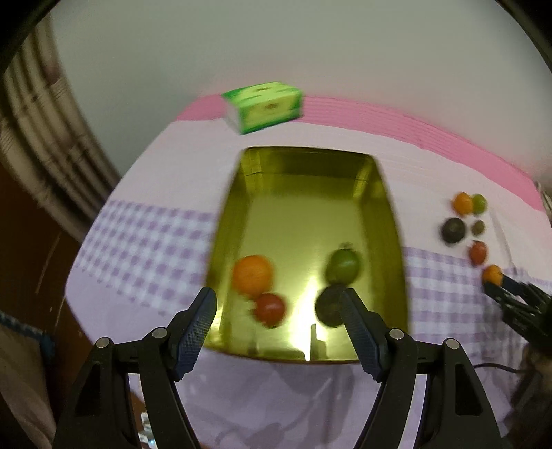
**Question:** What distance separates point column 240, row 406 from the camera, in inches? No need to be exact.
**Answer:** The depth is 6 in.

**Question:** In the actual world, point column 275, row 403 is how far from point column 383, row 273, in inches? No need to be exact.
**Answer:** Straight line: 7 in.

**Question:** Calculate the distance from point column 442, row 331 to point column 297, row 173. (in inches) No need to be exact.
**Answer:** It comes to 11 in.

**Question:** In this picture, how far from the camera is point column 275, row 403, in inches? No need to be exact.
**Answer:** I'd say 6 in.

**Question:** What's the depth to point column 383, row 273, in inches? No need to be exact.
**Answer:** I'd estimate 8 in.

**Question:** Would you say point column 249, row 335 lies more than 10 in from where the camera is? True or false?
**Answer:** false

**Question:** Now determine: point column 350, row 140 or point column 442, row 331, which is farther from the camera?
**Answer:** It would be point column 350, row 140.

